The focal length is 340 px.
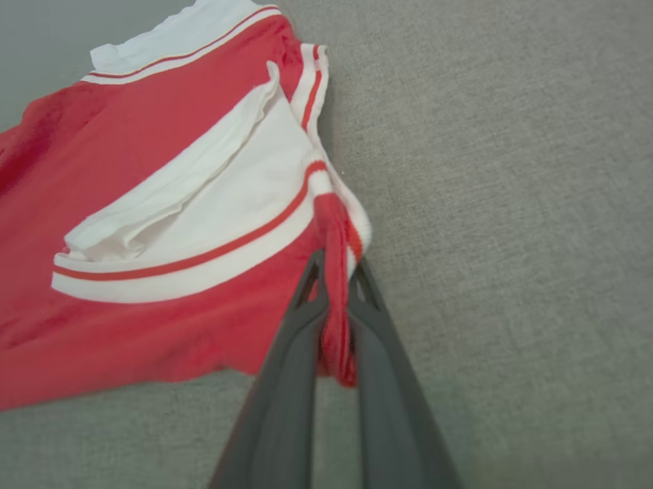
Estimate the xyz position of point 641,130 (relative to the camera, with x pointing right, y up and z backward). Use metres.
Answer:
(0.135, 0.049, -0.131)

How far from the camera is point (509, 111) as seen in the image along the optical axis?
0.15m

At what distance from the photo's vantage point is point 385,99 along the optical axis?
0.17 metres

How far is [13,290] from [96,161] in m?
0.09

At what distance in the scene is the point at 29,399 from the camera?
16.7 cm

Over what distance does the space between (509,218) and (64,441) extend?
0.23 metres

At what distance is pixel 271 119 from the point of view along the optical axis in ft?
0.55

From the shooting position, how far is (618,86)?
0.14 m

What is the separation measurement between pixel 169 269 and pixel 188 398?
0.06 m

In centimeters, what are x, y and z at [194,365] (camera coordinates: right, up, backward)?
(-5.7, -5.3, -14.7)

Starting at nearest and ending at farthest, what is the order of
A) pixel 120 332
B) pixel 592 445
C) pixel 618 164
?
pixel 592 445, pixel 618 164, pixel 120 332

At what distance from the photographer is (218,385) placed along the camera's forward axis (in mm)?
144

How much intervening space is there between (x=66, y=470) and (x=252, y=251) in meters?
0.13

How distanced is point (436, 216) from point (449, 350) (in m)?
0.06

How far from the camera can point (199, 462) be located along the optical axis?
13.6 centimetres

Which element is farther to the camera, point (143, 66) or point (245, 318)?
point (143, 66)

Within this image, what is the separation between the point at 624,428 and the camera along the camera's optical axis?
0.10 meters

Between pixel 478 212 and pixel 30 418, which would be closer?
pixel 478 212

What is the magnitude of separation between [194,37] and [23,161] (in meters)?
0.15

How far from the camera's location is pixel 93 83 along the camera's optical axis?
238 mm

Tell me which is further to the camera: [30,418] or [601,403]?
[30,418]

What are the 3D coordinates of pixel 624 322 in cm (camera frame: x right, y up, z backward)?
(10.6, -2.8, -11.1)

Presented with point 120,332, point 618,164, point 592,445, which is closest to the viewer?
point 592,445
